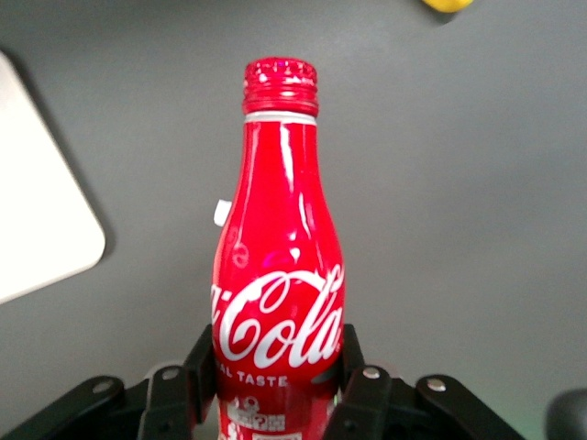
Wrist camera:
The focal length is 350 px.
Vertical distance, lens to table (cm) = 46
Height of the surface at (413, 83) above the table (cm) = 0
